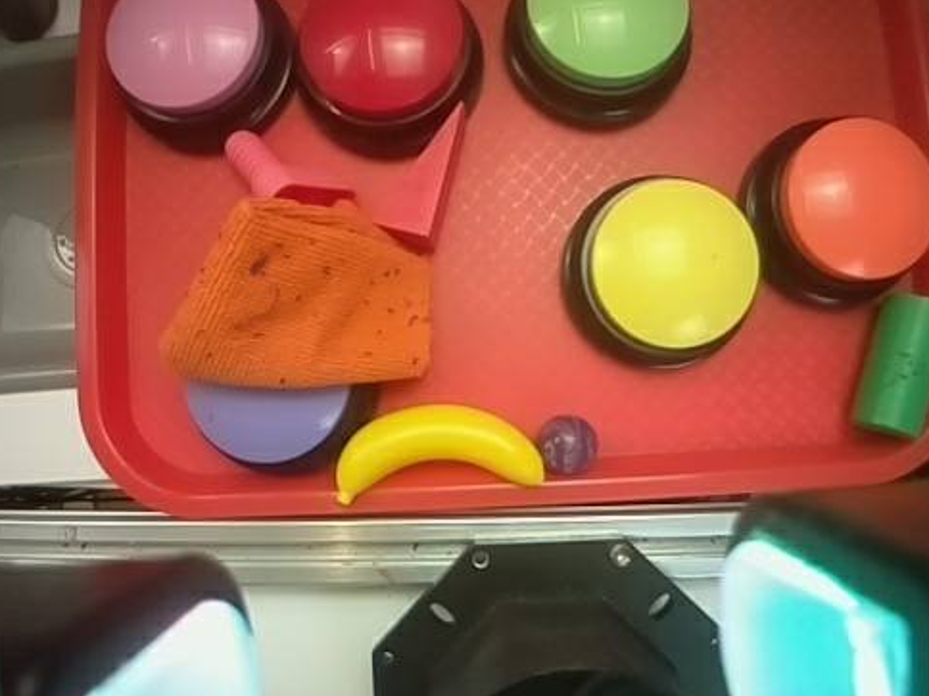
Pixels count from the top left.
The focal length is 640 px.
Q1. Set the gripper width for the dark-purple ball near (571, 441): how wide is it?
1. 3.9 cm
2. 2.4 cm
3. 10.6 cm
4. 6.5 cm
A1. 2. 2.4 cm

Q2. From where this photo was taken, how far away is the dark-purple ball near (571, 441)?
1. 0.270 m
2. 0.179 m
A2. 1. 0.270 m

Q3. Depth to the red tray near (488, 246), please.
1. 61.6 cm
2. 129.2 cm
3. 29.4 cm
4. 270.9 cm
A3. 3. 29.4 cm

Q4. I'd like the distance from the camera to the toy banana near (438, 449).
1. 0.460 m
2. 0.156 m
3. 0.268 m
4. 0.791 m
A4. 3. 0.268 m

